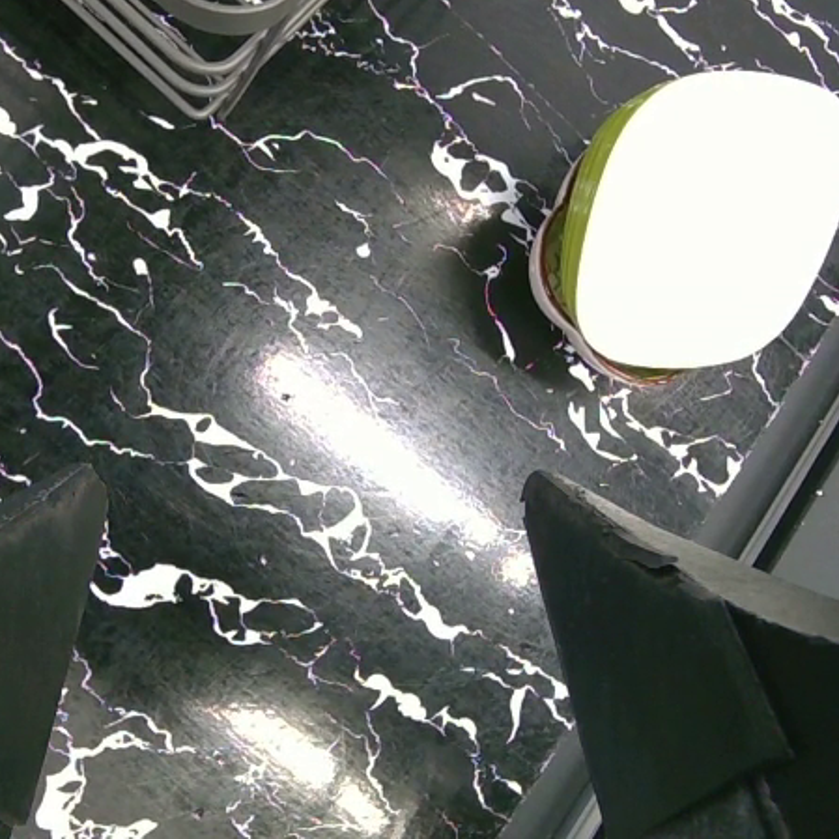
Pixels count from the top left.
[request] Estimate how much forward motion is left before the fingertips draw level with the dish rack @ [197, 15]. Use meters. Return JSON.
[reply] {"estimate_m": 0.104}
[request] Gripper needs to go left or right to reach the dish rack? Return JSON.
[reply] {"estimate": "left"}
